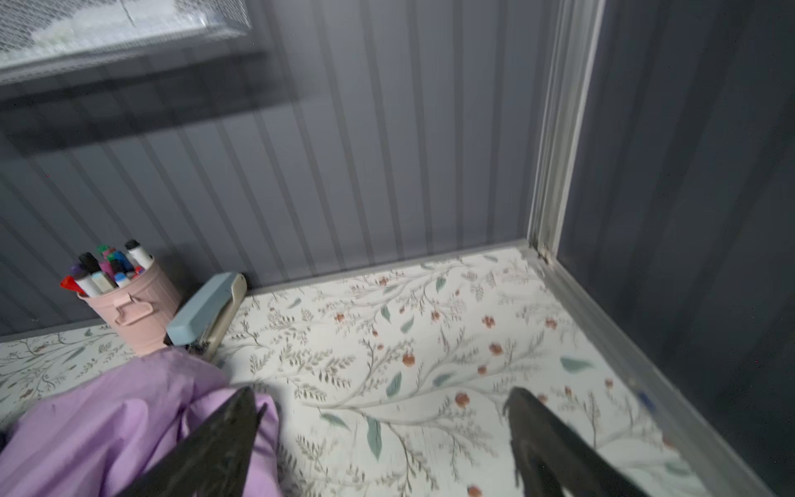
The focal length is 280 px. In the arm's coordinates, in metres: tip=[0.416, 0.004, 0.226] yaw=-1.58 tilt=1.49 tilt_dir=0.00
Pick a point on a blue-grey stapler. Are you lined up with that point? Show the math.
Blue-grey stapler: at (197, 328)
Where the gripper would land if lowered vertically: below the image
Error right in the image ~ -0.290 m
Error up in the image ~ 0.215 m
Image right, in the arm's axes = (cos(yaw), sin(yaw)) = (cos(-1.58), sin(-1.58)) = (-0.009, -1.000)
Image up, in the arm's axes = (-sin(yaw), cos(yaw)) = (1.000, -0.009)
Move = error right * image right + error up * image up = -0.290 * (-0.009, -1.000) + 0.215 * (1.000, -0.009) = (0.218, 0.288) m
Goal = tip + move = (0.416, 0.004) + (0.218, 0.288) = (0.634, 0.292) m
Distance to move = sqrt(0.218**2 + 0.288**2) = 0.361 m
Lined up (within 0.02 m)? 0.361 >= 0.02, so no
